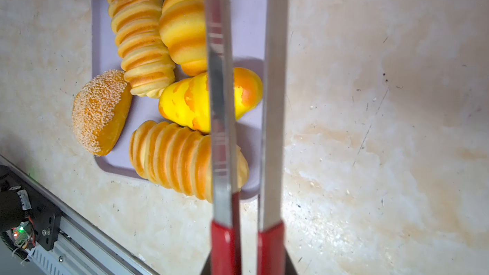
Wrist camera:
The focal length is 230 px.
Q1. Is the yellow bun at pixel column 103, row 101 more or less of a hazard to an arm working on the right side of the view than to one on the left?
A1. less

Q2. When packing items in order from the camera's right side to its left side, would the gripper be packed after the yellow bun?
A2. no

